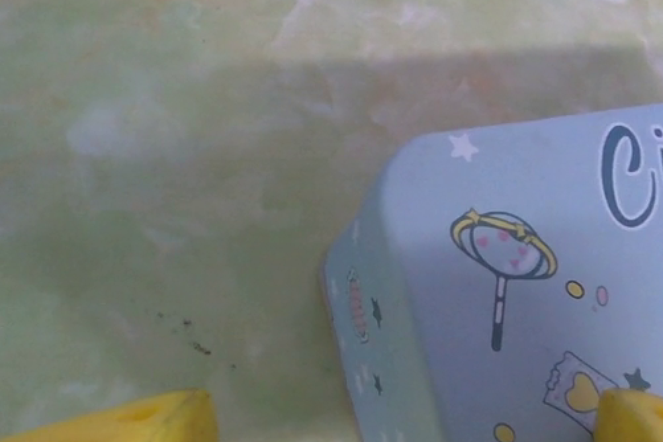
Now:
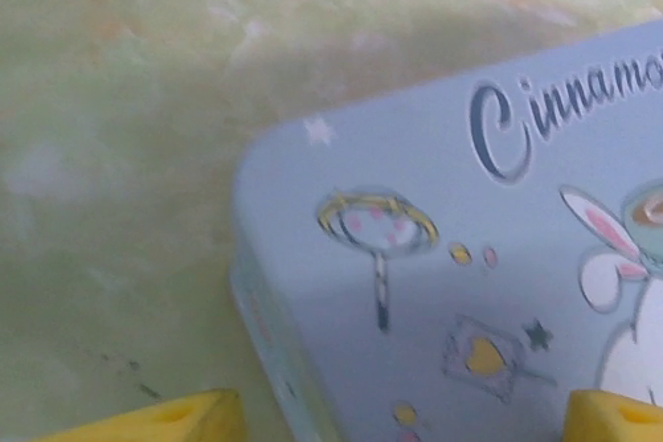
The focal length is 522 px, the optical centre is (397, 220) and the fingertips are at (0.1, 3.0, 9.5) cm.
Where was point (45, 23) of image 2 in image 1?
out of view
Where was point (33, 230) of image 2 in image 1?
[93, 188]
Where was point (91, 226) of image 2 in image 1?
[148, 188]
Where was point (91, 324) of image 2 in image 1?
[148, 282]
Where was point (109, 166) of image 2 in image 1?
[166, 129]
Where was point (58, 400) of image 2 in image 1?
[117, 350]
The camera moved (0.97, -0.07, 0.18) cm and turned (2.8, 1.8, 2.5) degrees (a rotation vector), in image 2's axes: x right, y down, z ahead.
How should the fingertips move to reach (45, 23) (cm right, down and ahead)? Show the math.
In image 1: out of view, so can't triangulate
Estimated depth ≈ 16.3 cm
Right of the camera ≈ -11.1 cm
Down from the camera ≈ -6.3 cm
Offset = (right, down, depth) - fingertips = (-11.1, -6.3, 16.3) - (0.1, 3.0, 9.5) = (-11.2, -9.3, 6.8) cm
Between the fingers? no
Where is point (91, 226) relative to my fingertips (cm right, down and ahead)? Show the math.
In image 1: (148, 188)
Lens distortion: small
Without the rotation = (148, 188) rotated by (-2.8, -1.8, -2.5) degrees = (127, 225)
Shift in x = 127 - 91 = 36 px
Pixels from centre = 127 - 397 = -270 px
Depth = (focal length · move right - pixels from centre · move ahead) / shift = (522 · 0.97 - (-270) · 0.18) / 36 = (506.34 - (-48.6)) / 36 = 554.94 / 36 = 15.4 cm
Right of the camera = (x - centre x) · depth / focal length = (91 - 397) · 15.4 / 522 = -9.0 cm
Down from the camera = (y - centre y) · depth / focal length = (226 - 220) · 15.4 / 522 = 0.2 cm
Offset = (right, down, depth) - fingertips = (-9.0, 0.2, 15.4) - (0.1, 3.0, 9.5) = (-9.1, -2.8, 5.9) cm
Between the fingers? no
